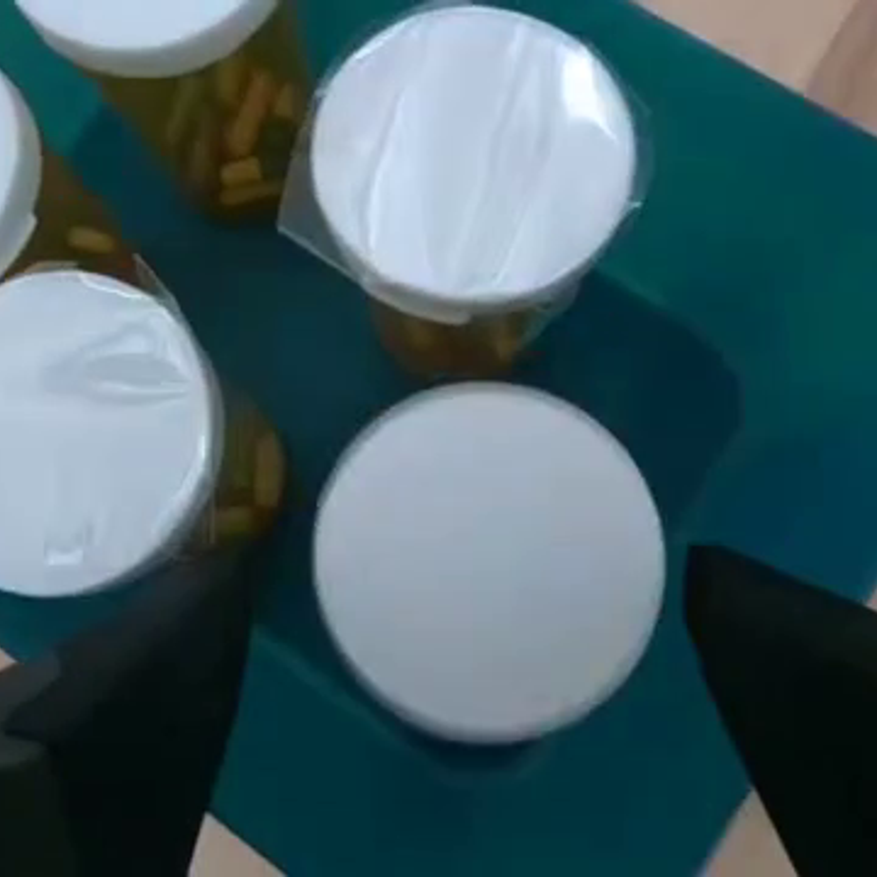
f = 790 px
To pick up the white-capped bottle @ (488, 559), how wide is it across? Approx. 4 cm.
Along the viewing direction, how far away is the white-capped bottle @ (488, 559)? Approx. 10 cm.
